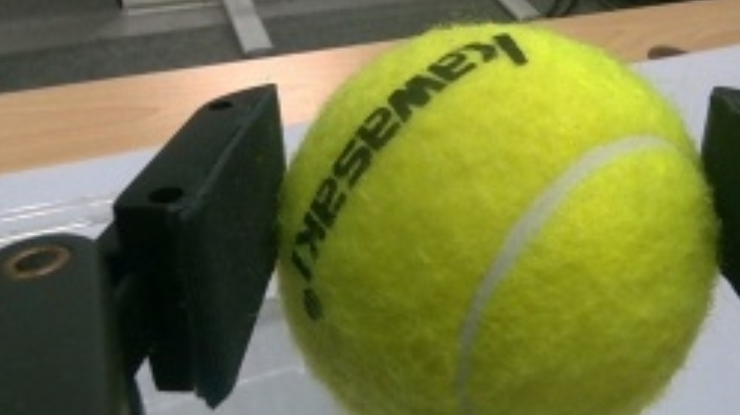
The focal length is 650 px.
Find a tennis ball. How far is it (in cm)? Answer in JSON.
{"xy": [499, 270], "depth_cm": 6.5}
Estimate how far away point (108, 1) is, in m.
1.636
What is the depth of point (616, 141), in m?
0.071
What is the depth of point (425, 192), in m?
0.068
